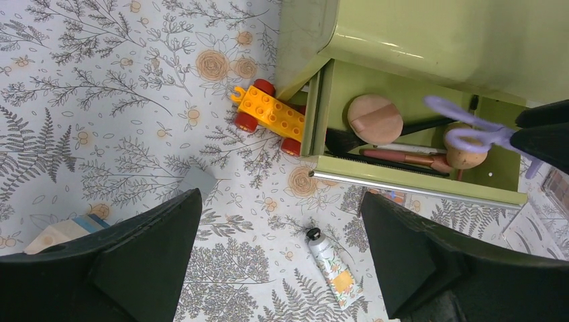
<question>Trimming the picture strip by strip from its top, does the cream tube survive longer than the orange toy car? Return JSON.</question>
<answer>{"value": "yes"}</answer>
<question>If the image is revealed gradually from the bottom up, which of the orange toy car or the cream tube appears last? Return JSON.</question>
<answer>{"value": "the orange toy car"}</answer>
